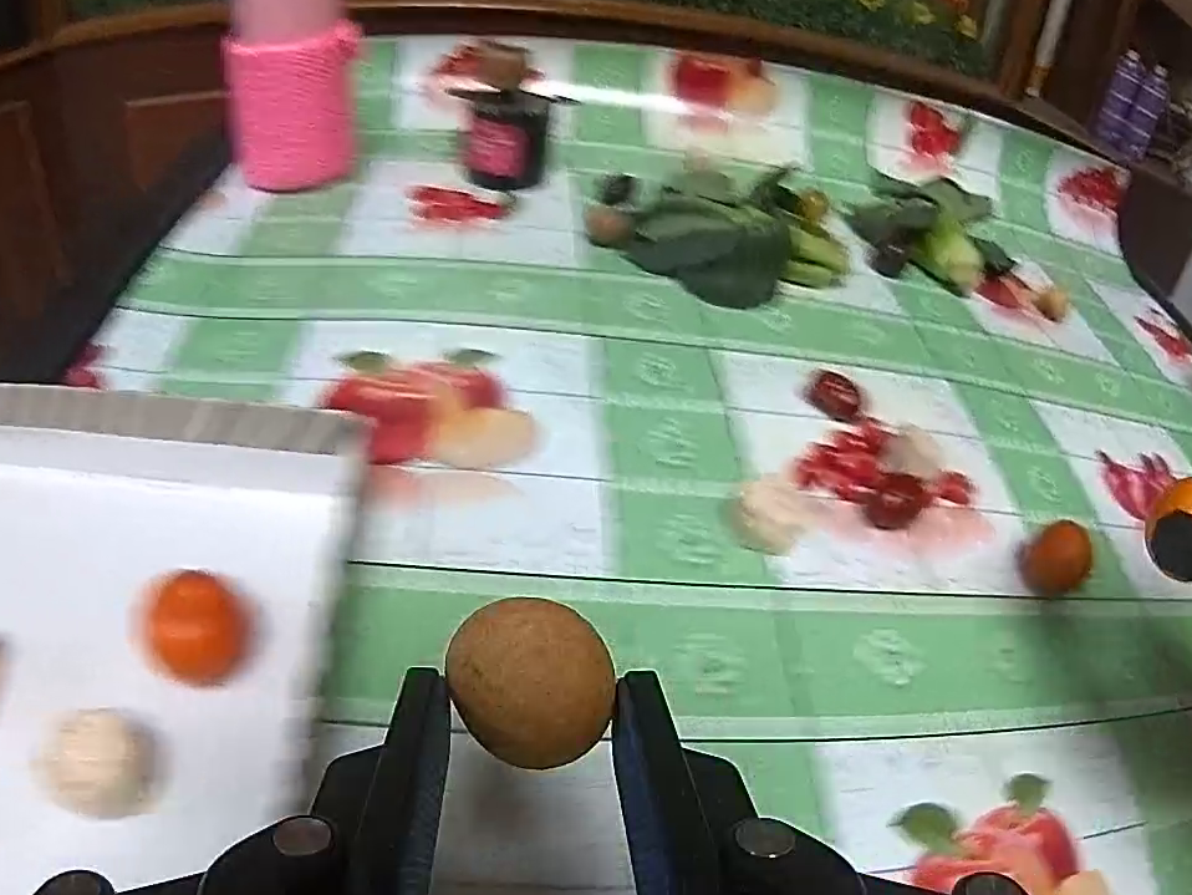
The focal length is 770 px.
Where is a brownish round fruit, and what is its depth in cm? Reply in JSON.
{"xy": [525, 664], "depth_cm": 11.3}
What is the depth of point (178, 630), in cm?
19.1
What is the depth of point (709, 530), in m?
0.277
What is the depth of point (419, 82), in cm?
53.5
